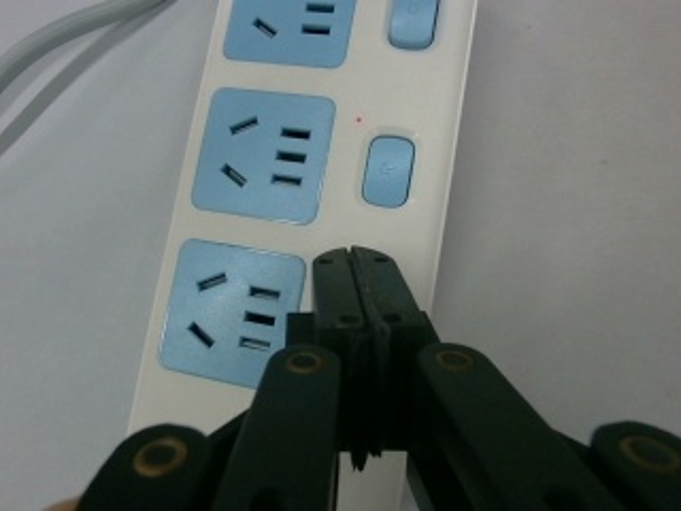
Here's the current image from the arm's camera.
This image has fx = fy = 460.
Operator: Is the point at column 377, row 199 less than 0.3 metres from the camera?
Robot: yes
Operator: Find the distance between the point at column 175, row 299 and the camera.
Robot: 0.12 metres
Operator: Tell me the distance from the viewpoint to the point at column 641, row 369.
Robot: 0.13 metres
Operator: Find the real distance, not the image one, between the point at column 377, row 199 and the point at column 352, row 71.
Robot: 0.03 metres
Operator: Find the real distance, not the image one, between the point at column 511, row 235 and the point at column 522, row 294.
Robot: 0.02 metres
